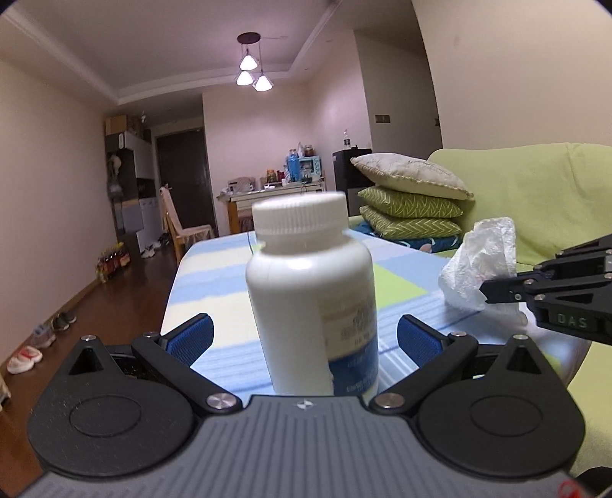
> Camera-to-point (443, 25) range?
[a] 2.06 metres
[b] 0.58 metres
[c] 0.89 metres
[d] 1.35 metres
[d]
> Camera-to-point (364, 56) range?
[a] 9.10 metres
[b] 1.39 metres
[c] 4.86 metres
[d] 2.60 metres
[d]
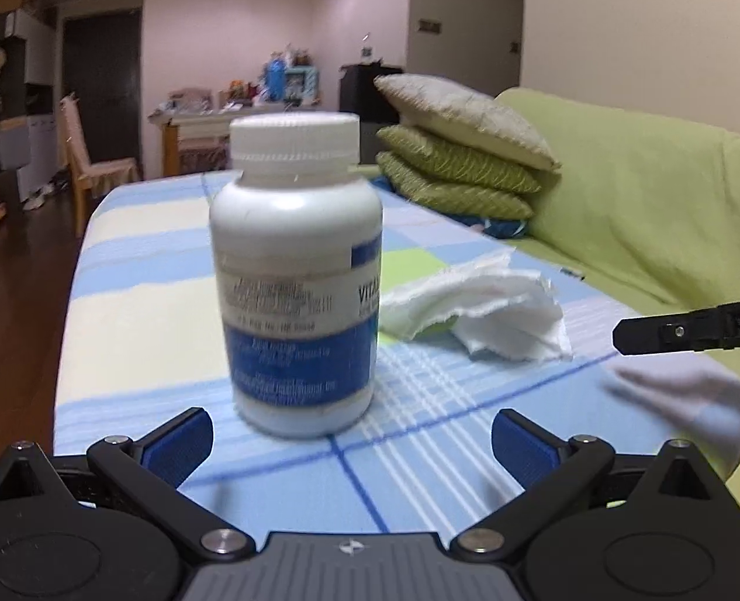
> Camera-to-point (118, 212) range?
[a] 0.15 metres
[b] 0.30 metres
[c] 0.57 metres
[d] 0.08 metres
[c]
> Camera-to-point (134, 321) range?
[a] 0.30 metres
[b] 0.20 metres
[a]
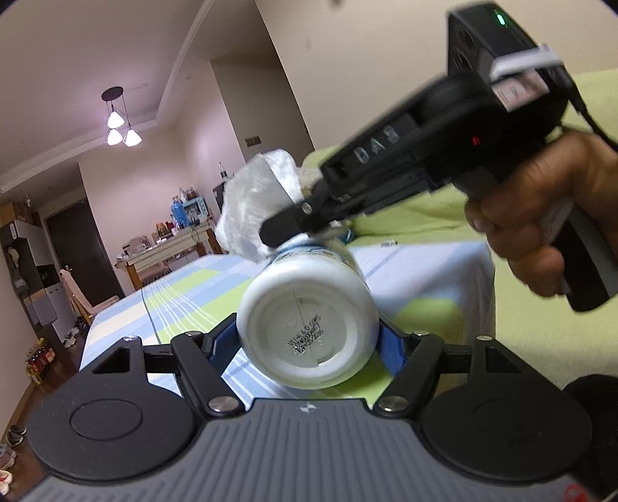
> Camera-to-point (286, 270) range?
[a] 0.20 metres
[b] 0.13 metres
[b]
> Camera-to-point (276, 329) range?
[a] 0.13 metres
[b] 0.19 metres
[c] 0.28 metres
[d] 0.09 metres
[a]
